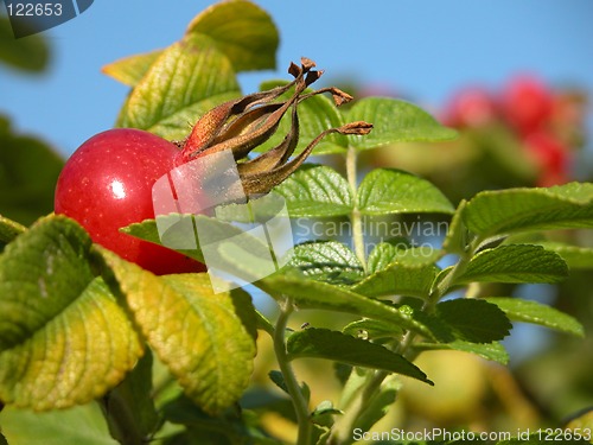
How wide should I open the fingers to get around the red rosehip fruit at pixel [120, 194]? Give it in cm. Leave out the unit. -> 2.3
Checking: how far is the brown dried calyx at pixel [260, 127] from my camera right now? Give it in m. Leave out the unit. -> 0.209
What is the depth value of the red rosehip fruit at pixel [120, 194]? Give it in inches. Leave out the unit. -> 8.0
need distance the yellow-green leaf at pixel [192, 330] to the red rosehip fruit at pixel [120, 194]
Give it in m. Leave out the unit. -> 0.031
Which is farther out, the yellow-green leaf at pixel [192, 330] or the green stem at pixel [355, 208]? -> green stem
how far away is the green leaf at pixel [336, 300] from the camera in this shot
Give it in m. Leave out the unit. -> 0.183
